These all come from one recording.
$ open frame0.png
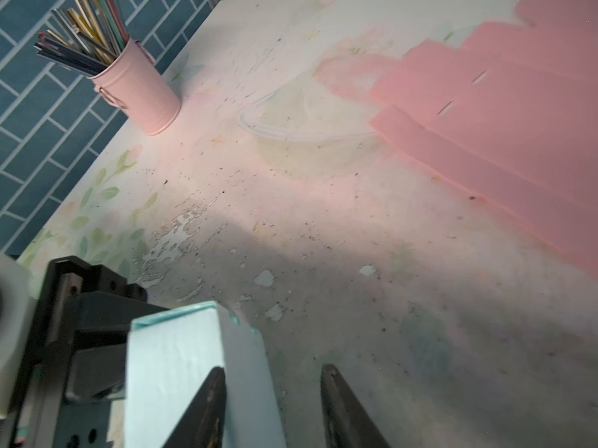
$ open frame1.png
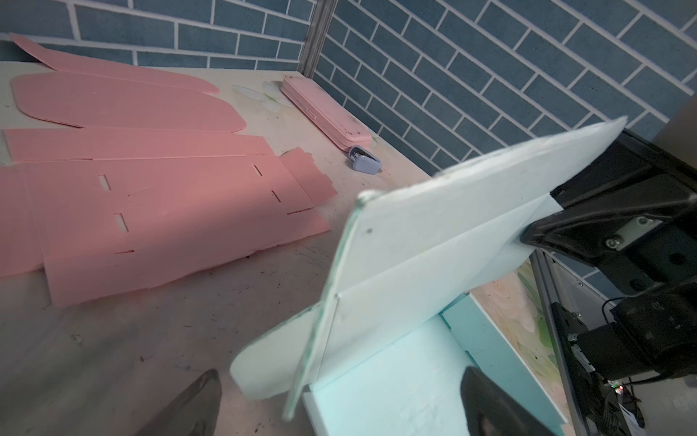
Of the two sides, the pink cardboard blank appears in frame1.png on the left.
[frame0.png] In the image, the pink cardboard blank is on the right.
